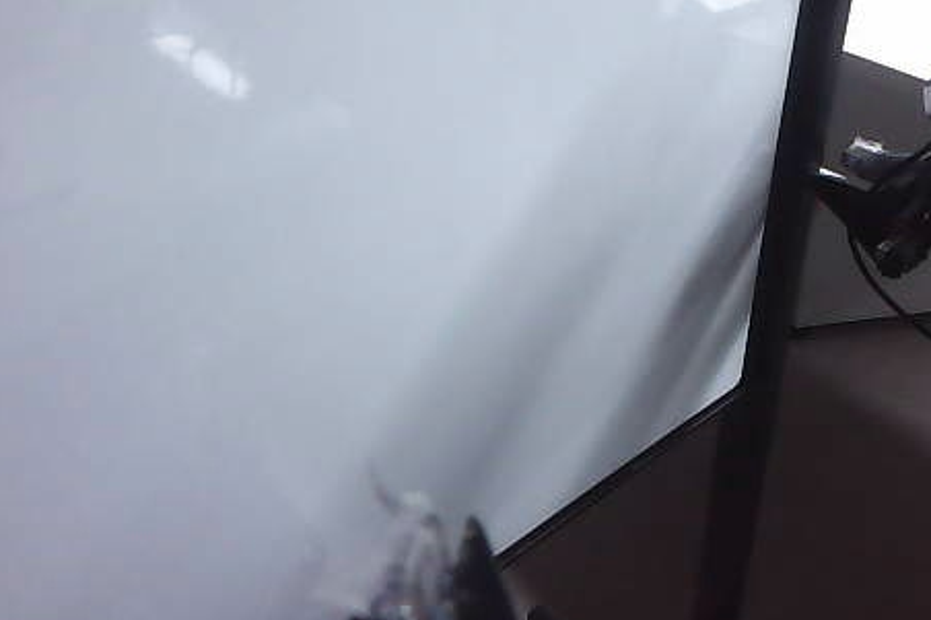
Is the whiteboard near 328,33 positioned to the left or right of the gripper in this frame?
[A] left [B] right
[A]
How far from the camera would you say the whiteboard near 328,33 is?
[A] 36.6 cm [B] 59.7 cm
[A]
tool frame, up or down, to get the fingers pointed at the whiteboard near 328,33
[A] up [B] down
[B]
